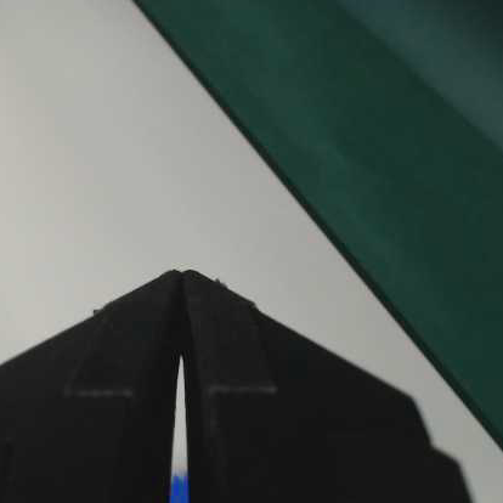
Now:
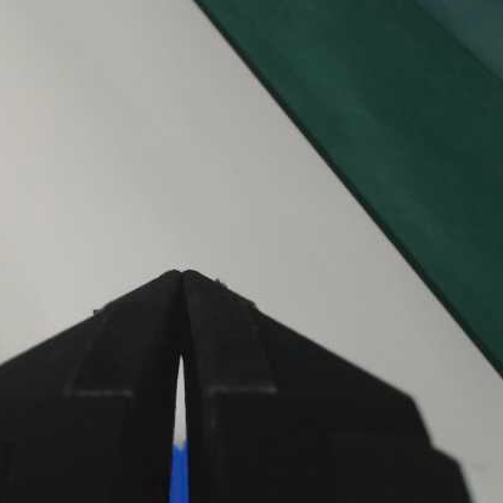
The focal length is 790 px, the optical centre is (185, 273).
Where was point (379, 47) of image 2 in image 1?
[345, 86]
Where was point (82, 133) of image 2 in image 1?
[58, 171]
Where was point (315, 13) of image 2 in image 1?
[283, 53]
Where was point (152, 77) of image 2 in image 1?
[126, 115]
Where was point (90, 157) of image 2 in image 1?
[67, 195]
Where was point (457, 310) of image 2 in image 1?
[423, 341]
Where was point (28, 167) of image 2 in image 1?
[6, 205]
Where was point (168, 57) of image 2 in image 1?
[142, 96]
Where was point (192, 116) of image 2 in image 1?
[166, 153]
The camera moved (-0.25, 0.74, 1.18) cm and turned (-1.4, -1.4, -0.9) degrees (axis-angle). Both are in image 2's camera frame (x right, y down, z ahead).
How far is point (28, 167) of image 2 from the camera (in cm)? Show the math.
In image 1: (6, 205)
Lens distortion: small
Corrected for the turn = (6, 205) rotated by (1.4, 1.4, 0.9) degrees = (27, 183)
Disparity in y = 183 − 167 = 16 px
Pixels from centre = 183 − 273 = -90 px
Depth = (focal length × move down − pixels from centre × move ahead) ÷ disparity = (790 × 0.74 − (-90) × 1.18) ÷ 16 = (584.6 − (-106.2)) ÷ 16 = 690.8 ÷ 16 = 43.2 cm
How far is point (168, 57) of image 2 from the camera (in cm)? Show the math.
In image 1: (142, 96)
Lens distortion: small
Corrected for the turn = (142, 96) rotated by (1.4, 1.4, 0.9) degrees = (164, 75)
Disparity in y = 75 − 57 = 18 px
Pixels from centre = 75 − 273 = -198 px
Depth = (focal length × move down − pixels from centre × move ahead) ÷ disparity = (790 × 0.74 − (-198) × 1.18) ÷ 18 = (584.6 − (-233.64)) ÷ 18 = 818.24 ÷ 18 = 45.5 cm
